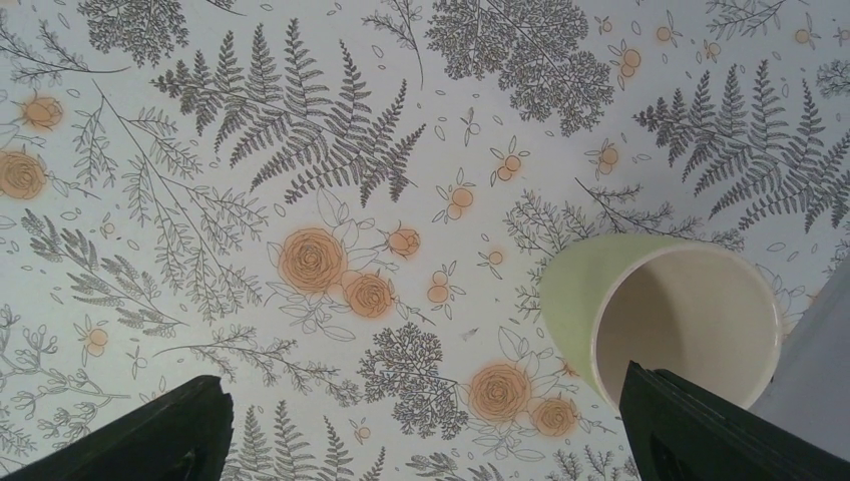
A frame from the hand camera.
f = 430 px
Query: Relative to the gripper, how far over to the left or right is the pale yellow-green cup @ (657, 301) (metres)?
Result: 0.128 to the right
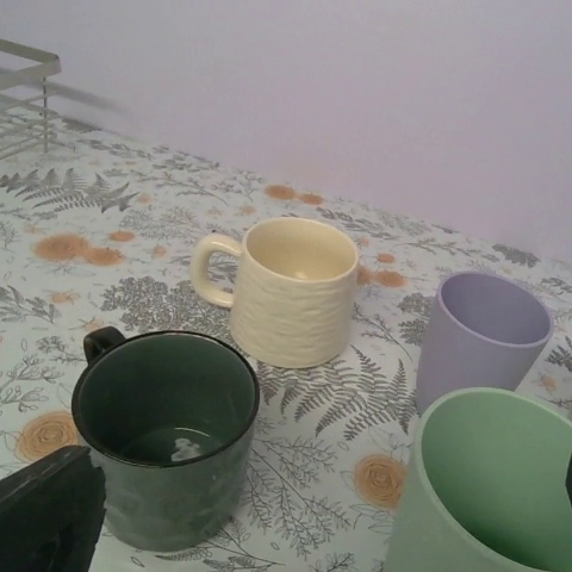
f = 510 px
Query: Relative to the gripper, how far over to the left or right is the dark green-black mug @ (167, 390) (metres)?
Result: 0.109 to the left
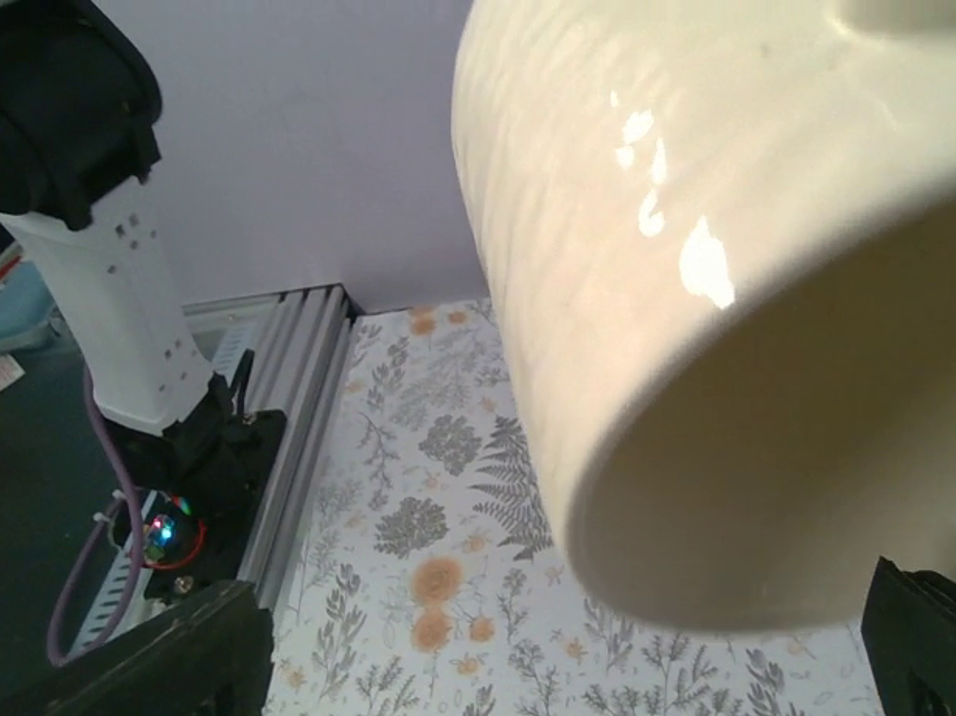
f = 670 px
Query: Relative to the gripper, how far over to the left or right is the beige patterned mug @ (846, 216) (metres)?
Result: 0.018 to the right
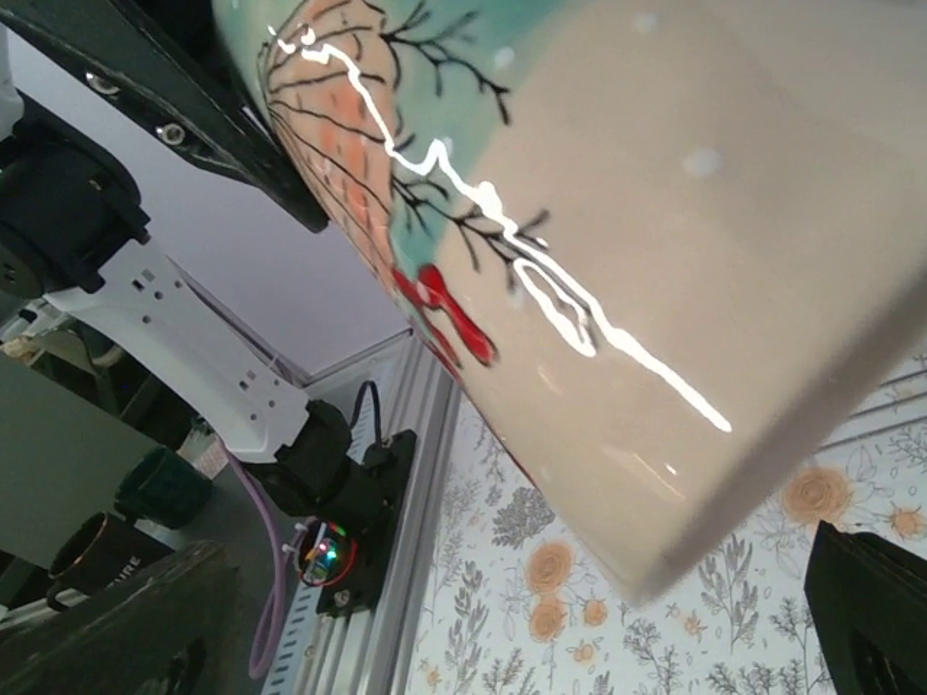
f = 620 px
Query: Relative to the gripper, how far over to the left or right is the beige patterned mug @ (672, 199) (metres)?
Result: 0.012 to the right
